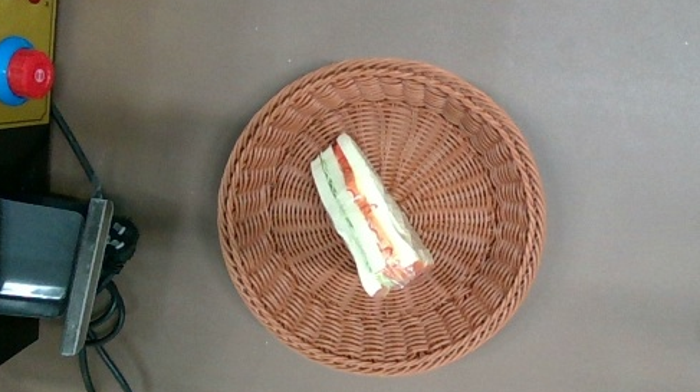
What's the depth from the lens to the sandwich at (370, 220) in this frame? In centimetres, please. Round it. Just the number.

45

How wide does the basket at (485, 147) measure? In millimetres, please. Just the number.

294

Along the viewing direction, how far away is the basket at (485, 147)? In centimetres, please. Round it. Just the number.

51

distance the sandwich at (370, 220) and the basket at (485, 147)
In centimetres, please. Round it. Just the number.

14

